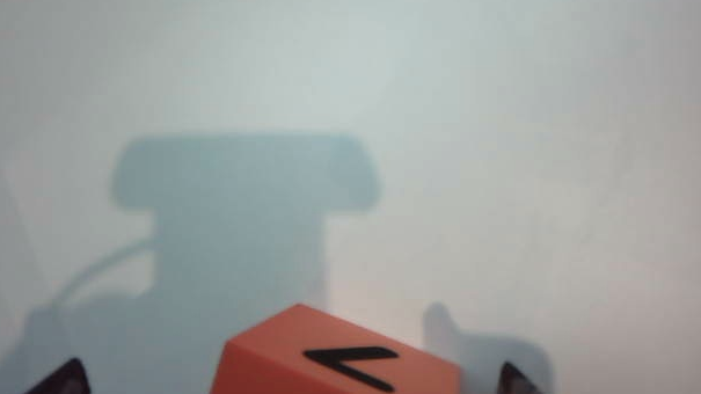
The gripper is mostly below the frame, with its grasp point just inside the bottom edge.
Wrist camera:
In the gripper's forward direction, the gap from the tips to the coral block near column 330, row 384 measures 0.7 centimeters.
